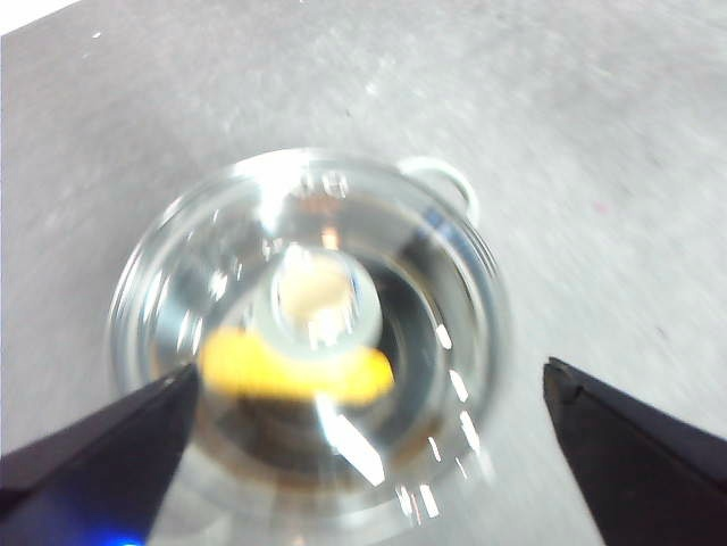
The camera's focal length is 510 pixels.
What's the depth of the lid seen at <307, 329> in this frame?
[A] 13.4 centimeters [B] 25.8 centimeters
[B] 25.8 centimeters
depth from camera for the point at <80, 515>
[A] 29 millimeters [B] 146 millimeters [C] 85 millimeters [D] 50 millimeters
[C] 85 millimeters
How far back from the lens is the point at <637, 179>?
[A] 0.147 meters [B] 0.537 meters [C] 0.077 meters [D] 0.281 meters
[B] 0.537 meters
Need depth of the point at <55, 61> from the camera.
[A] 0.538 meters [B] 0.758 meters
[A] 0.538 meters
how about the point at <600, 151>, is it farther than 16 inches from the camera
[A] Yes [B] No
[A] Yes
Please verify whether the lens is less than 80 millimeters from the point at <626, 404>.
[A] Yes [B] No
[B] No
